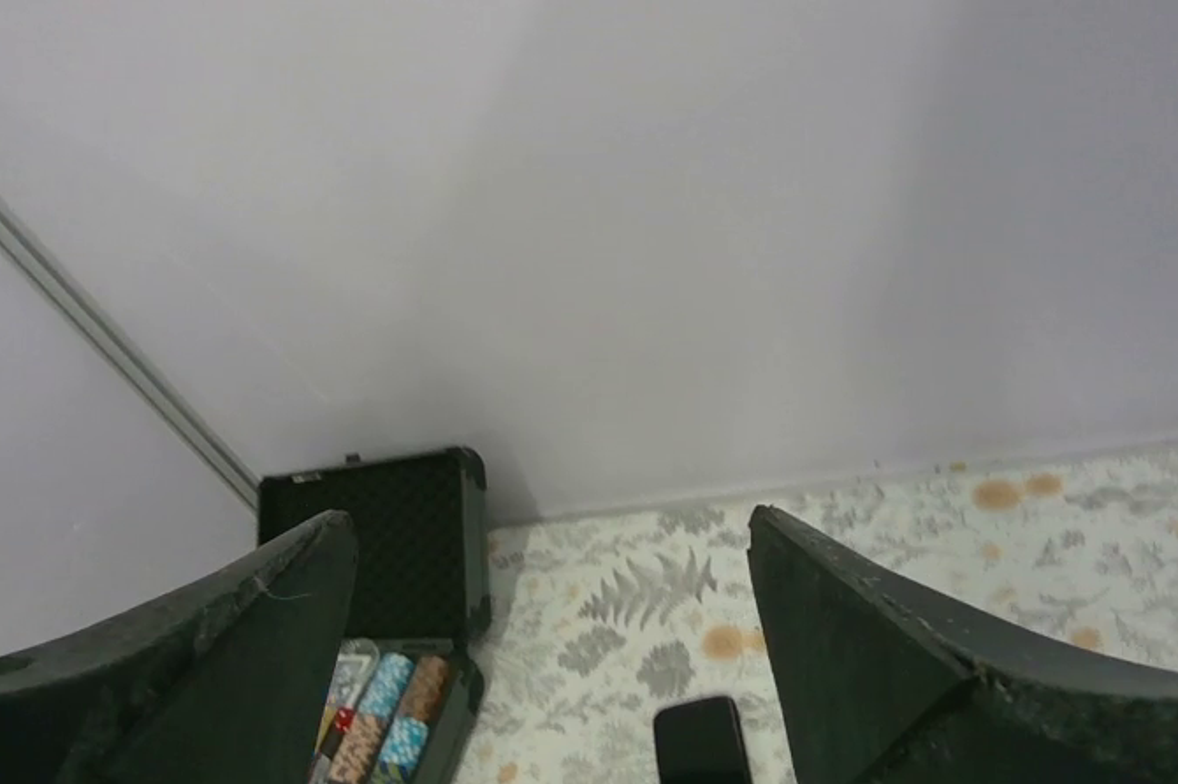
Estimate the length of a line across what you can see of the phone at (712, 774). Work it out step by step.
Real size ≈ 7.5 cm
Opposite edges: (659, 783), (748, 768)
Size in pixels = √((748 − 659)² + (783 − 768)²) = 90 px
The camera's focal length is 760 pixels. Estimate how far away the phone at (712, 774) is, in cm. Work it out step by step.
Distance from the camera = focal length × real size / size in pixels = 760 × 7.5 / 90 = 63.3 cm
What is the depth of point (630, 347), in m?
0.767
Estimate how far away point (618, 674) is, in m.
0.749
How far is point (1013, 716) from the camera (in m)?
0.063
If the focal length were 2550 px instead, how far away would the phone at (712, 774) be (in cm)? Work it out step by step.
Distance from the camera = focal length × real size / size in pixels = 2550 × 7.5 / 90 = 212.5 cm
